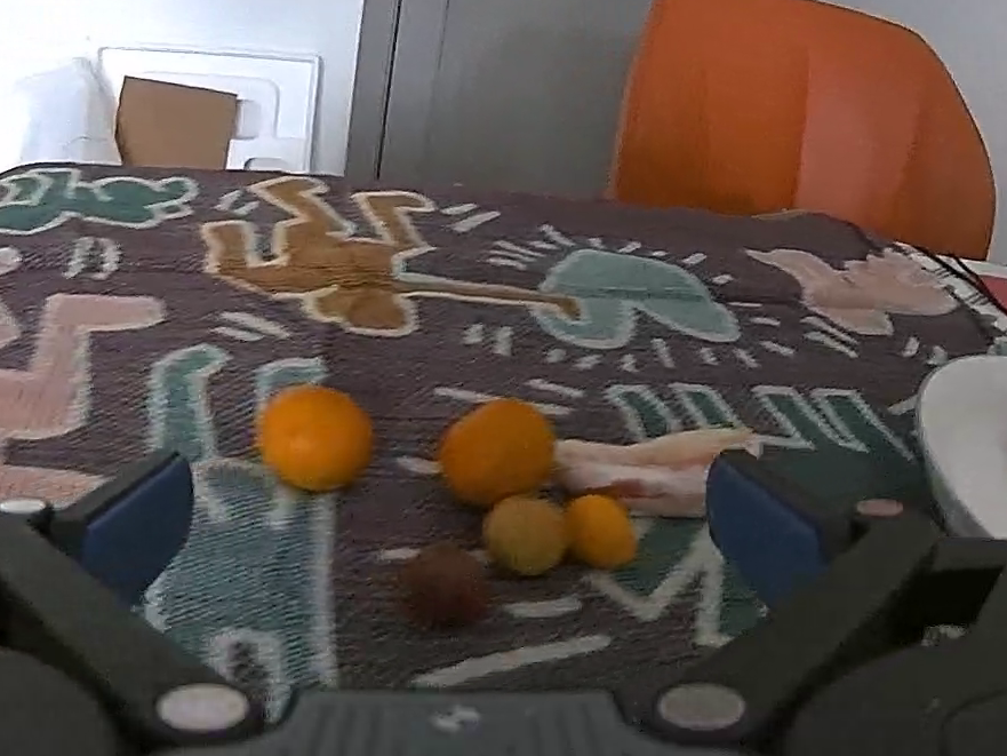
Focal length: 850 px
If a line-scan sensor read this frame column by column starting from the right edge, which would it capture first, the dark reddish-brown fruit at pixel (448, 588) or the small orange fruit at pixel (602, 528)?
the small orange fruit
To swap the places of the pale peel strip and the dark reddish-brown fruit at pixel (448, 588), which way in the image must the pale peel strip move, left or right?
left
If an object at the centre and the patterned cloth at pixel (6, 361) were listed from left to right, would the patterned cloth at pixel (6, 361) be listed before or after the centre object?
before
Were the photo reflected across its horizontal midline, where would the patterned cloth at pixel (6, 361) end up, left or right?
left
